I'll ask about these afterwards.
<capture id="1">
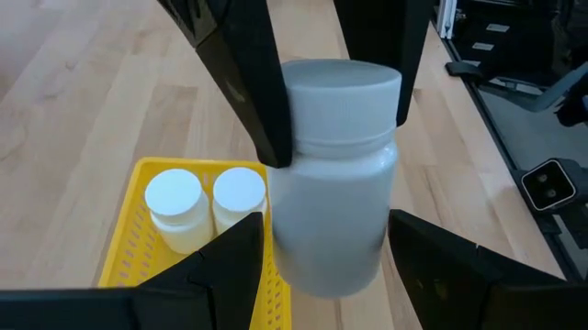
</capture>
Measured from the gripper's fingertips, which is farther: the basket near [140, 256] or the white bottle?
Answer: basket
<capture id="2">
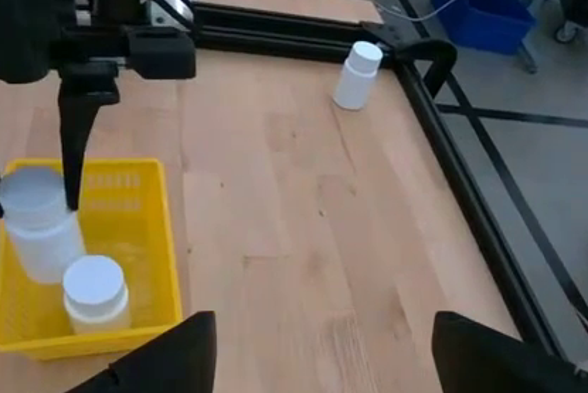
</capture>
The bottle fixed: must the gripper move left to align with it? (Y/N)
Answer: Y.
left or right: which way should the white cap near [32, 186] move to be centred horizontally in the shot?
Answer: right
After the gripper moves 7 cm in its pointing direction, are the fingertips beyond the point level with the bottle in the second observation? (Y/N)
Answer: N.
